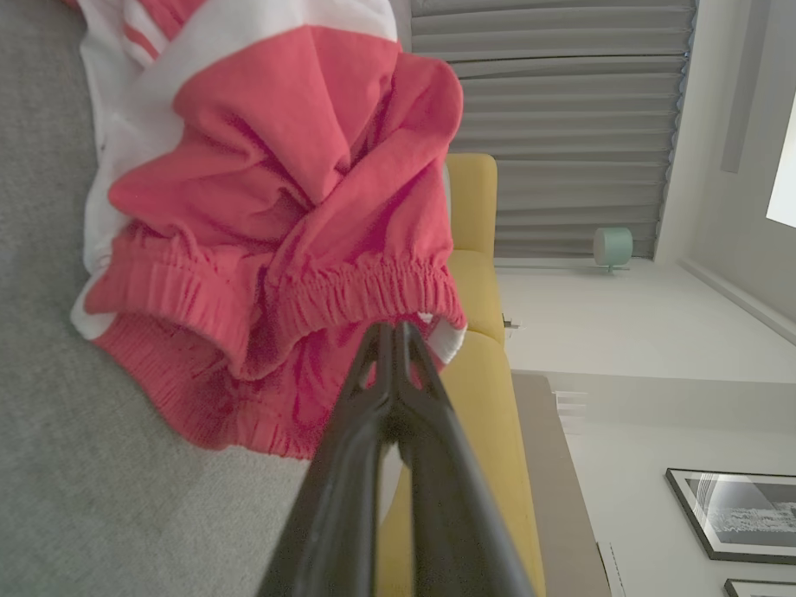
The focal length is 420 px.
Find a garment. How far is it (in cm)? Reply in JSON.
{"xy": [270, 239], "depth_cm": 14.1}
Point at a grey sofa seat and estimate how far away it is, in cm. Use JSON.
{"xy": [28, 490], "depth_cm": 11.3}
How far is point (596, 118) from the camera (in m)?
3.332
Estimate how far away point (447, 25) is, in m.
3.230
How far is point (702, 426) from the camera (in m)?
2.013
